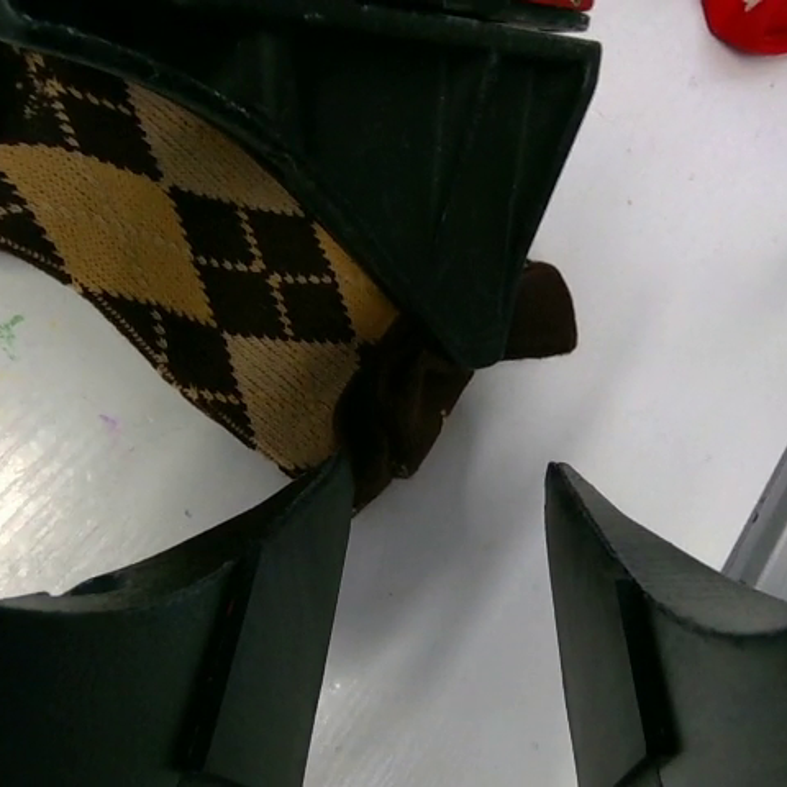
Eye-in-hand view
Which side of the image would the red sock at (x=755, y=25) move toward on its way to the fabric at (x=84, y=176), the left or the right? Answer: Left.
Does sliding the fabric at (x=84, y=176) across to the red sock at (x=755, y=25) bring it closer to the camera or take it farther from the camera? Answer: Farther.
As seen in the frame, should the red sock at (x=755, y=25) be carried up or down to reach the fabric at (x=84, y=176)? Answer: Down.
